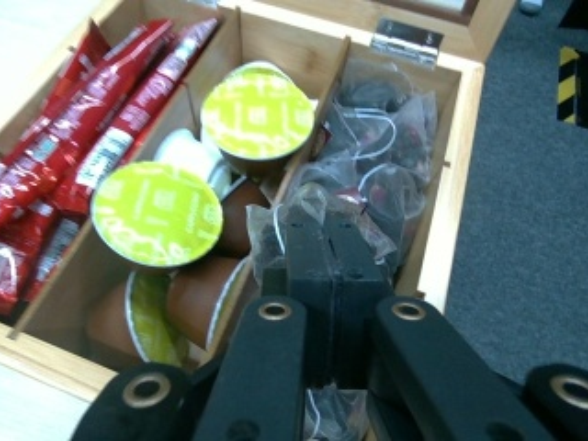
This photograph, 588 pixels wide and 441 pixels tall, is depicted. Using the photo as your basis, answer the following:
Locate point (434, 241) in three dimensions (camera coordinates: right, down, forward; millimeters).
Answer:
(61, 9, 175)

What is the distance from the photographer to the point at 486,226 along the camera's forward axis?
1.029 metres

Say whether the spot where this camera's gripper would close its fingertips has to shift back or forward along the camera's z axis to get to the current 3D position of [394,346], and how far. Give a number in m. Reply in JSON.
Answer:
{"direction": "back", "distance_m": 0.047}

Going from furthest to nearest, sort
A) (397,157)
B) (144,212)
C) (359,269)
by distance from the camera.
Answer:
(397,157), (144,212), (359,269)

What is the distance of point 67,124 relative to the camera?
18.7cm

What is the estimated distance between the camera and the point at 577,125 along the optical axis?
1199 millimetres

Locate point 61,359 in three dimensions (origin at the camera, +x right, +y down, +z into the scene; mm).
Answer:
(-84, 50, 140)

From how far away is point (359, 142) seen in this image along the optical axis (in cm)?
21.5

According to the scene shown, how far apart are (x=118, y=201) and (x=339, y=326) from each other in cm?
11.7

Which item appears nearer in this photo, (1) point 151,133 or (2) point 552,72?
(1) point 151,133

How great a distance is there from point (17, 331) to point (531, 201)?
1.185m

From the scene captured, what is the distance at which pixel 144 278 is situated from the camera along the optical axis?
0.596 ft

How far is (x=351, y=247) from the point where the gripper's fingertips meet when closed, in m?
0.019

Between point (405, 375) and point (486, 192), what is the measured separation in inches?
44.71

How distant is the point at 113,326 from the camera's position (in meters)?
0.169

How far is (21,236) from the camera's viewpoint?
182 millimetres

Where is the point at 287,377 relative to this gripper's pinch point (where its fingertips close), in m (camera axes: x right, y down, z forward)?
(-0.006, 0.016, -0.055)

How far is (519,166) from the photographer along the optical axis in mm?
1123

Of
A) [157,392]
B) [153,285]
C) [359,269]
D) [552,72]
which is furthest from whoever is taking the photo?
[552,72]

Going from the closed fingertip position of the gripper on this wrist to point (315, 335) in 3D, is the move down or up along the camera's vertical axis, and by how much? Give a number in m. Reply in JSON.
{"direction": "down", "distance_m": 0.017}

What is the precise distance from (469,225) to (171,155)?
969mm

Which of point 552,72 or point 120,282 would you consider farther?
point 552,72

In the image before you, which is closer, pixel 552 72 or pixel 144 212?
pixel 144 212

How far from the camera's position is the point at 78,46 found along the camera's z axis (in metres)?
0.206

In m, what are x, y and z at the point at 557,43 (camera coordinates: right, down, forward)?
(0.906, -0.610, 1.390)

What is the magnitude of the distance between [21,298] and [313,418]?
14.7 cm

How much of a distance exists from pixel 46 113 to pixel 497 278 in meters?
1.005
